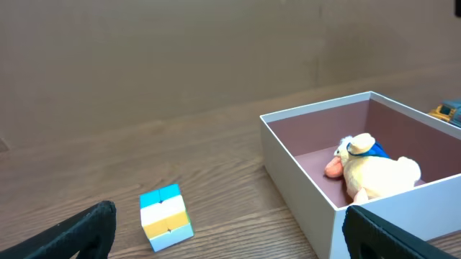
Lateral offset direction of the cube at x=166, y=221 relative to the TCP: left or right?
Options: right | left
-> left
In the wrist cam, what up/down offset separates the end effector's pointing axis from the cube at x=166, y=221?
Options: up by 0.134m | down by 0.134m
-> down by 0.134m
What's the along-axis gap between the gripper tips and the cube at x=166, y=221?
Options: 0.213m | 0.117m
-> 0.117m
